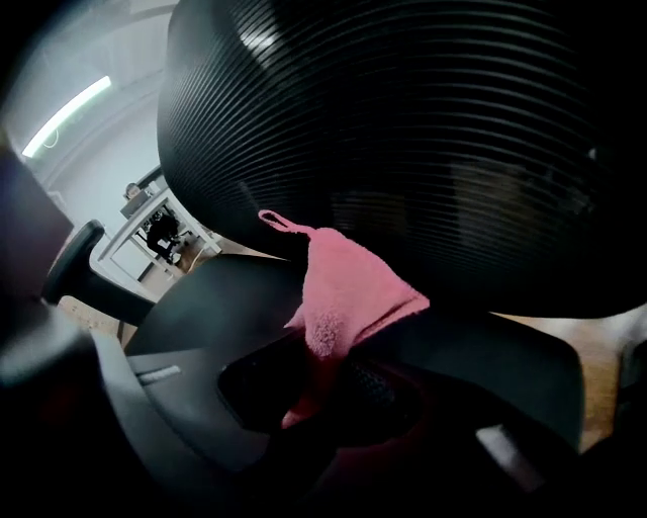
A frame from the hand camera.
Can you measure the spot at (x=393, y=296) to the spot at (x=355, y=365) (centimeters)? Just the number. 5.2
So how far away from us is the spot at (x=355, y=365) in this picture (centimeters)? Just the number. 7.6
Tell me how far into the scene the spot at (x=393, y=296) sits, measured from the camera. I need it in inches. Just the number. 3.9
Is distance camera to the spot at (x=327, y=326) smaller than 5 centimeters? nope
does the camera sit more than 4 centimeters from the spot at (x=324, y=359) yep
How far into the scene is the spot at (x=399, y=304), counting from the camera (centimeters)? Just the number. 10.0
